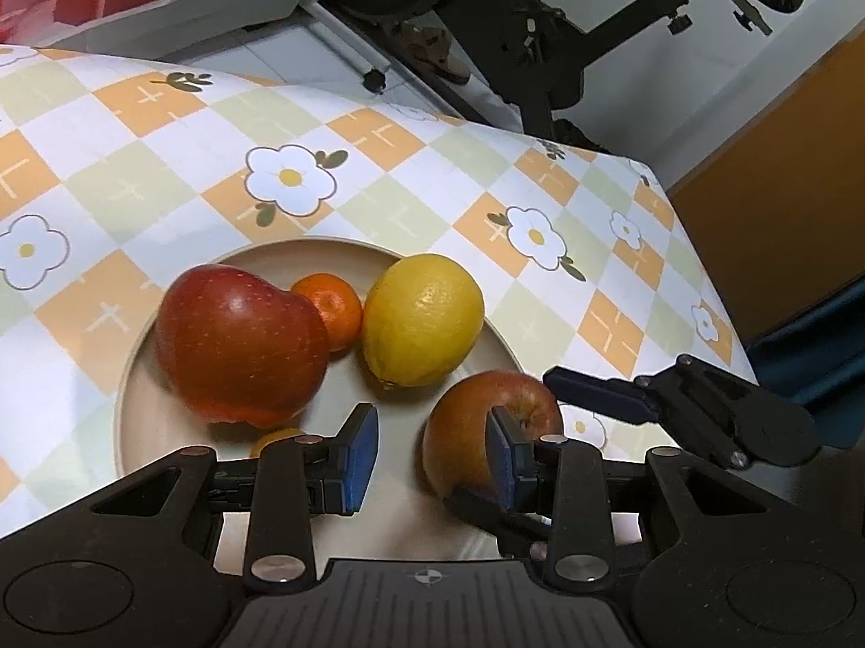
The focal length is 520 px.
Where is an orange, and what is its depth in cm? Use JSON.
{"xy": [330, 294], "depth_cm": 22.7}
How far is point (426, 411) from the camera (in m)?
0.250
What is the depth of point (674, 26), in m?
0.853
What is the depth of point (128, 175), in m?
0.237
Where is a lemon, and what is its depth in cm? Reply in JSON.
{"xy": [426, 310], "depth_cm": 21.8}
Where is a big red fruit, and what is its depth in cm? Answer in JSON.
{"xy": [242, 347], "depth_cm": 16.6}
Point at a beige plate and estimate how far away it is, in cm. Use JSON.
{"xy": [403, 521], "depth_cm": 21.7}
